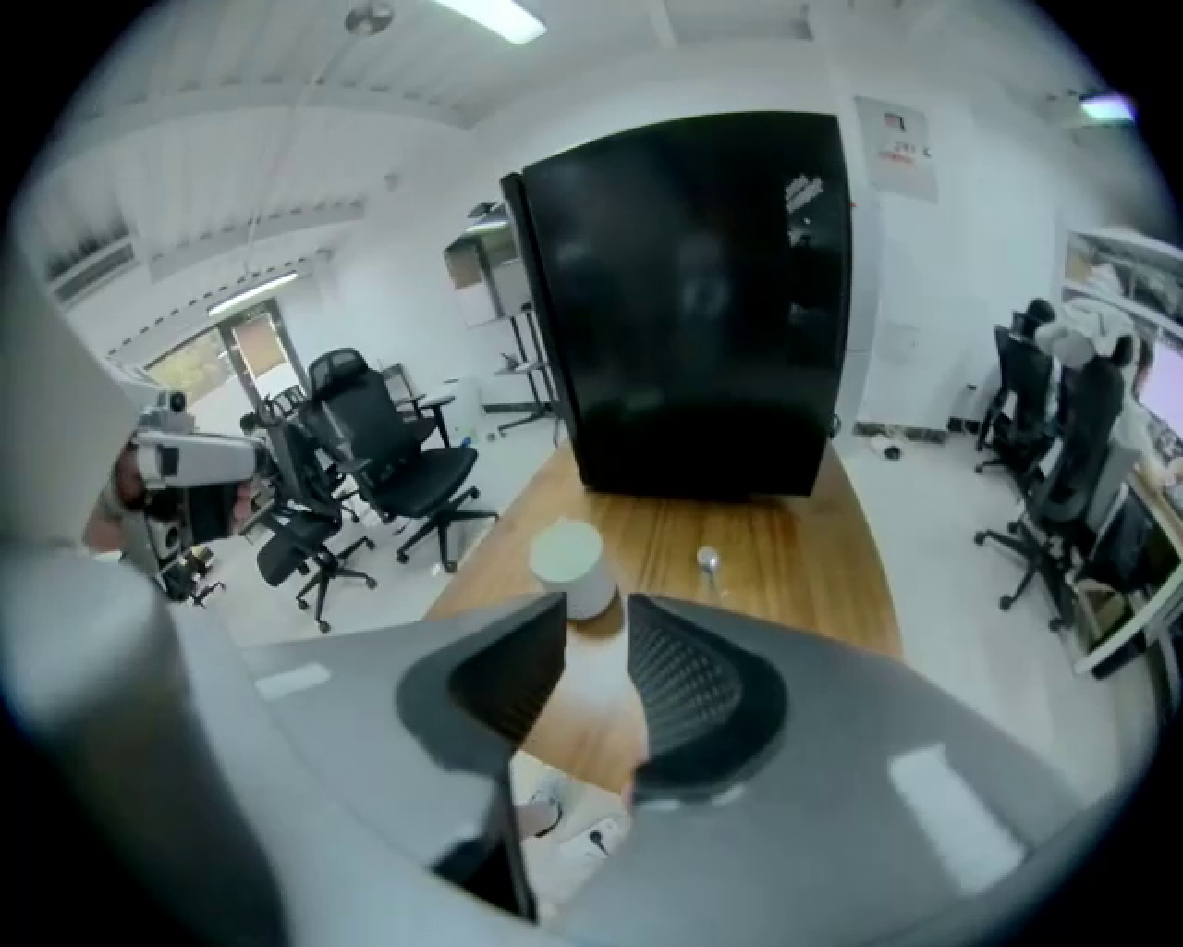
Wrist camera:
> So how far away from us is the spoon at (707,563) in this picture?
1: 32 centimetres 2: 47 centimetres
1
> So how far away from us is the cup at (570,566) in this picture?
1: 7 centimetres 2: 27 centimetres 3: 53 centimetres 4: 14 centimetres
2
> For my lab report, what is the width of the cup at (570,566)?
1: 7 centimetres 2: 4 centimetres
1
